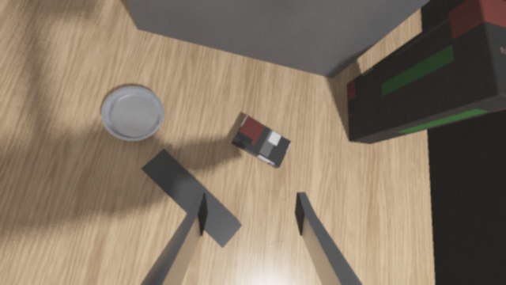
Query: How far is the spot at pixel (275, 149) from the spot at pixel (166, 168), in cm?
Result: 10.6
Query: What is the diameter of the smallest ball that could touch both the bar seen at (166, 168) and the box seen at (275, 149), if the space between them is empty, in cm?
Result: 5.0
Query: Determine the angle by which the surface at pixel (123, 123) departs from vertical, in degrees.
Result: 90
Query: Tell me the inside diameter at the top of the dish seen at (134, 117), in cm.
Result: 4.7
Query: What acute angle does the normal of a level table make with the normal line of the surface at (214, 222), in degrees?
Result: 0
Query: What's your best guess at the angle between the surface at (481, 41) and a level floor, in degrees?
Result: 90
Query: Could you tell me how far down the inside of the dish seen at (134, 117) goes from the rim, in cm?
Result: 0.8
